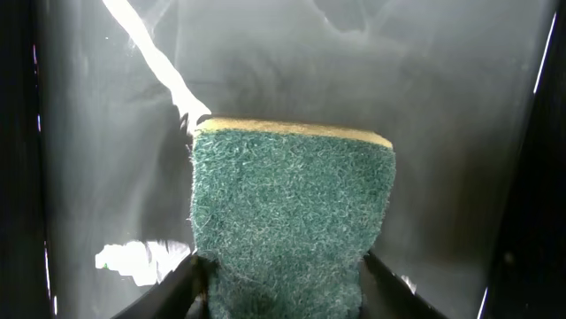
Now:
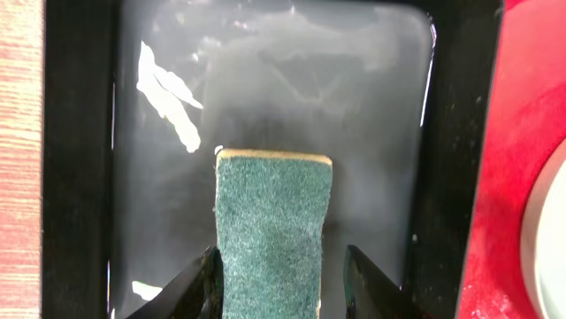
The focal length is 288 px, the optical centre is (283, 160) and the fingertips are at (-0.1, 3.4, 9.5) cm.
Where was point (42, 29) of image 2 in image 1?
out of view
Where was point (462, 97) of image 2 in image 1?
out of view
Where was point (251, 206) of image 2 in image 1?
[251, 216]
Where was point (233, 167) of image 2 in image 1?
[219, 149]
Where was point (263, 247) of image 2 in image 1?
[271, 285]
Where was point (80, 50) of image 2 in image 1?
out of view
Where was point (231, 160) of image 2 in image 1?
[216, 137]
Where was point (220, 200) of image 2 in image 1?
[198, 204]
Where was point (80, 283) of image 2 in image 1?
out of view
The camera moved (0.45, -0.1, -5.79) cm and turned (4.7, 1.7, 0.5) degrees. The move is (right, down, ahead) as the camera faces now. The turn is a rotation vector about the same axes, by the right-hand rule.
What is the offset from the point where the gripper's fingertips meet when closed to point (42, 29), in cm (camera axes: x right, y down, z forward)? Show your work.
Match in image 1: out of view, so can't triangulate
Estimated depth: about 11.7 cm
Right of the camera = (x - centre x) * depth / focal length = (42 - 283) * 11.7 / 288 = -9.8 cm
Down from the camera = (y - centre y) * depth / focal length = (29 - 160) * 11.7 / 288 = -5.3 cm
From the fingertips = (right, down, depth) - fingertips = (-9.8, -5.3, 11.7) - (-0.1, 3.4, 9.5) = (-9.7, -8.7, 2.2) cm
Would the fingertips close on that exact spot? no
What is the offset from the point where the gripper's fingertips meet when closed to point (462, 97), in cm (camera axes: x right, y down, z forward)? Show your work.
Match in image 1: out of view, so can't triangulate
Estimated depth: about 12.9 cm
Right of the camera = (x - centre x) * depth / focal length = (462 - 283) * 12.9 / 288 = 8.0 cm
Down from the camera = (y - centre y) * depth / focal length = (97 - 160) * 12.9 / 288 = -2.8 cm
From the fingertips = (right, down, depth) - fingertips = (8.0, -2.8, 12.9) - (-0.1, 3.4, 9.5) = (8.1, -6.2, 3.4) cm
Would the fingertips close on that exact spot? no
